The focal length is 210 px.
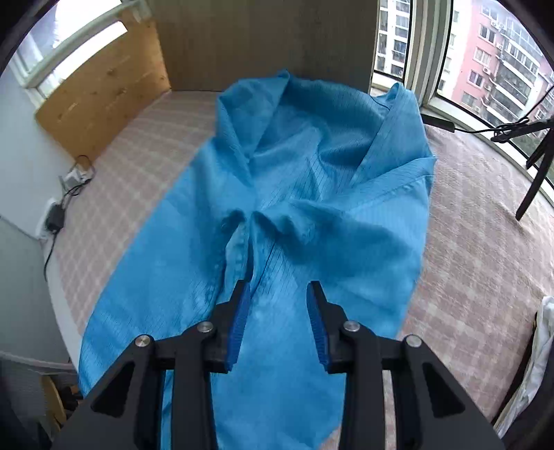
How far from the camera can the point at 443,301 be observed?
0.571 feet

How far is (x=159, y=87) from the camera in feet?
1.59

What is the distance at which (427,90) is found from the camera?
246 mm

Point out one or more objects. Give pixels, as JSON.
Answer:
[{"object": "wooden headboard", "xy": [104, 90]}, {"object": "garment", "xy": [294, 208]}]

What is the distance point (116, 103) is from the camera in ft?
1.33

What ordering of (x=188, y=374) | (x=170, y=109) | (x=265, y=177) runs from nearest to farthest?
1. (x=188, y=374)
2. (x=265, y=177)
3. (x=170, y=109)

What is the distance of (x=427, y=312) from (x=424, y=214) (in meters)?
0.11

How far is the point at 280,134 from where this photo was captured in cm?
27.7

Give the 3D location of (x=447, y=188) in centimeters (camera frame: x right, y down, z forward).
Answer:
(24.3, -6.0, 22.8)

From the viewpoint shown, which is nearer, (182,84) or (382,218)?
(382,218)

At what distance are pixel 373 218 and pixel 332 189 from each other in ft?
0.25

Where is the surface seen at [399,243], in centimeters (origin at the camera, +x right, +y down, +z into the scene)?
(10.6, 1.1, 16.3)

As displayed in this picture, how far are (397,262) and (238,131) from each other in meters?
0.25

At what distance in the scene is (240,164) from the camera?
24.8 centimetres

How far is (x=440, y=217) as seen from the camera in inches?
8.41

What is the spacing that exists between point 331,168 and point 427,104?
10.66 inches

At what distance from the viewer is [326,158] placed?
249mm

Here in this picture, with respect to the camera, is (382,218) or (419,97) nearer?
(382,218)
